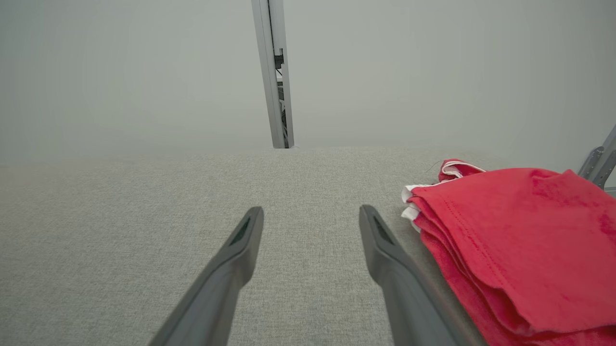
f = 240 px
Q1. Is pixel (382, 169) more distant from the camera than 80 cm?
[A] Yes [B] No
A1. B

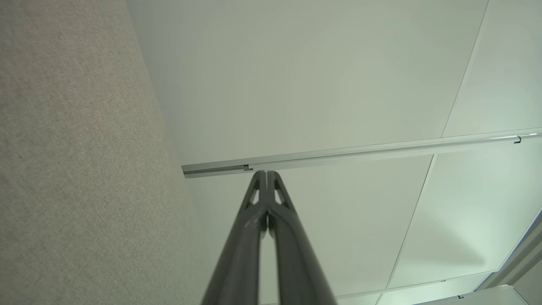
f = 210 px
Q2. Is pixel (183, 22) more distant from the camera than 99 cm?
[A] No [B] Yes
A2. A

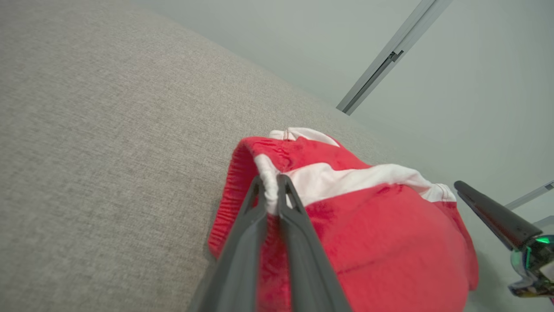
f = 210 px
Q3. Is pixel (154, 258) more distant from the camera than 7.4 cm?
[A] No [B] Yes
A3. B

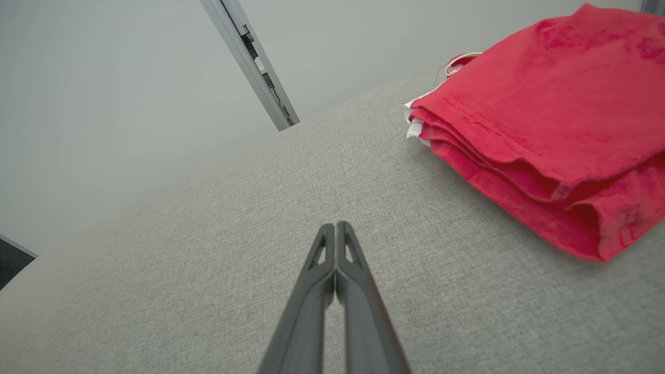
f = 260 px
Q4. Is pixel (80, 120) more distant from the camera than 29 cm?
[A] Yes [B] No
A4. A

